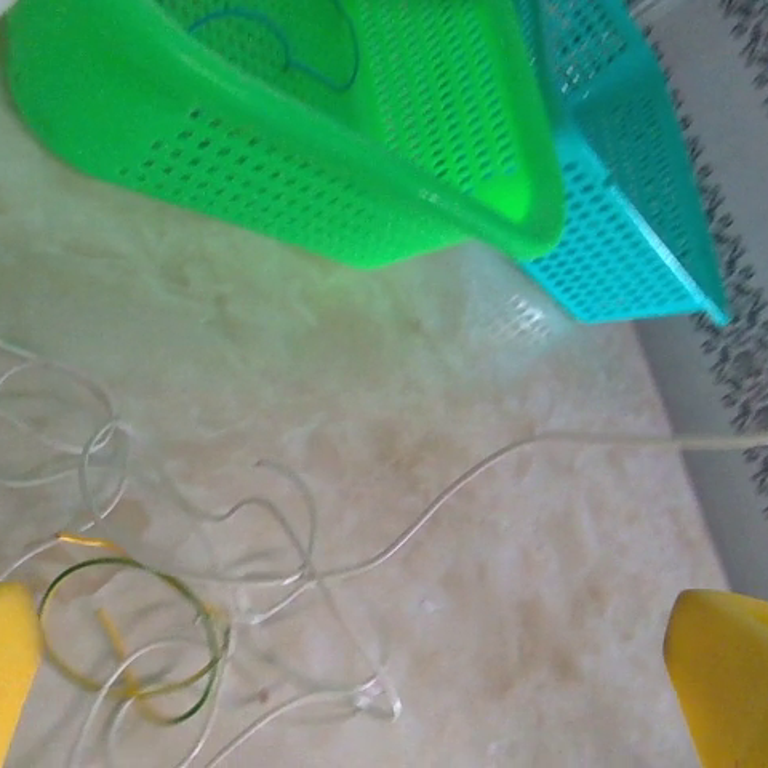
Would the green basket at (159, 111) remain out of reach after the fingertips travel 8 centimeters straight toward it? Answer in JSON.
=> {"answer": true}
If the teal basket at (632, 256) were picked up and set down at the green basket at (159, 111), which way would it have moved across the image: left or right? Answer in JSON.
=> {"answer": "left"}
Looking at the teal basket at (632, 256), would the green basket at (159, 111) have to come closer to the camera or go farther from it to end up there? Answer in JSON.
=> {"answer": "farther"}
